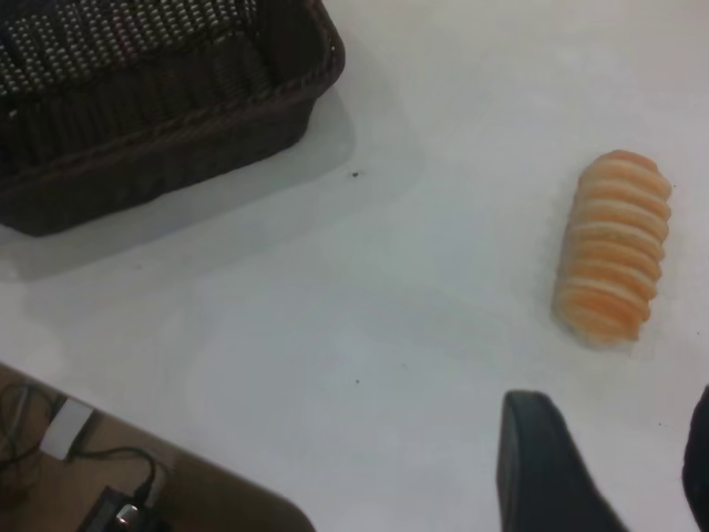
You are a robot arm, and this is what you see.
Measured from the camera, the spot at pixel x=258, y=489 is 42 centimeters away.
Looking through the camera, the spot at pixel x=202, y=323 is about 47 centimeters away.
Straight-line distance, the spot at pixel x=447, y=292 to the spot at pixel x=297, y=358: 11 centimeters.
The z-distance from the camera to the spot at pixel x=453, y=193 is 52 centimeters.
The distance between the camera and the spot at pixel x=382, y=334 comes out to 46 centimeters.
